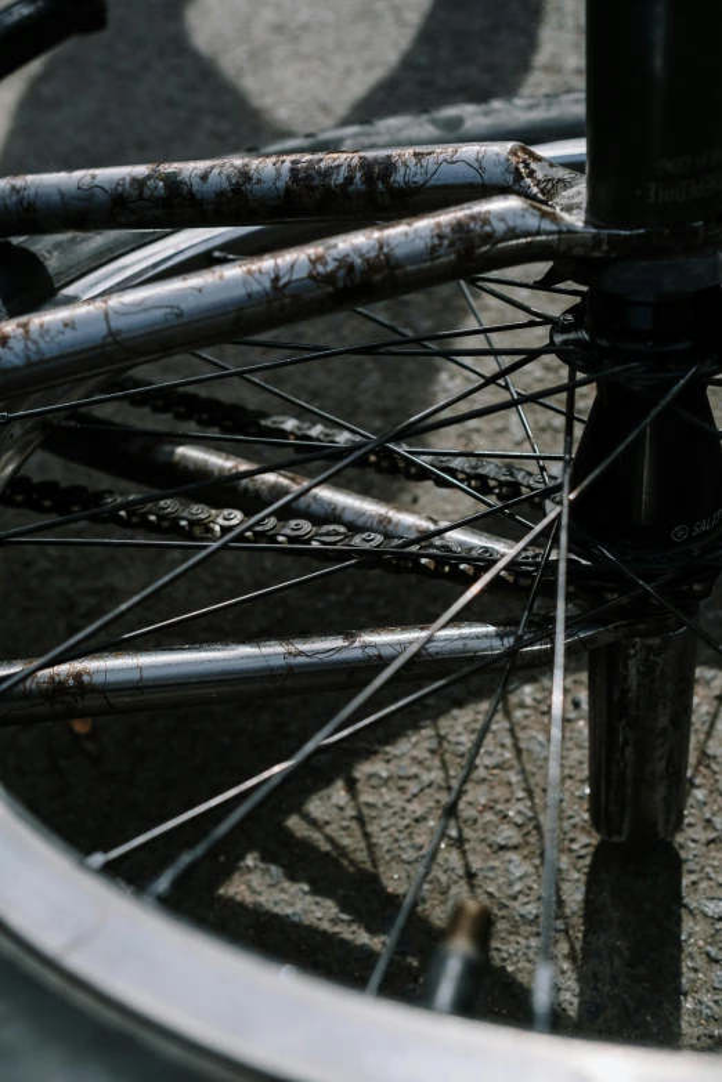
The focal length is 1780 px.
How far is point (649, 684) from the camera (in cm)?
70.1
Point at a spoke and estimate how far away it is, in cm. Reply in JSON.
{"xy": [553, 762], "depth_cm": 51.0}
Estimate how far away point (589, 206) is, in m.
0.590
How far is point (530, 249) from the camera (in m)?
0.575
